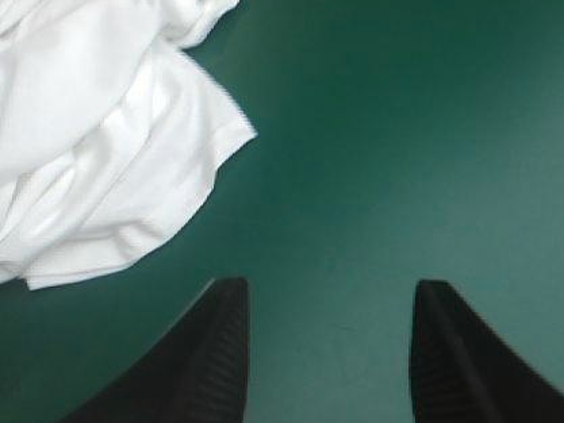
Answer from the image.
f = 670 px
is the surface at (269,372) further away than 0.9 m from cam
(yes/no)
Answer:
No.
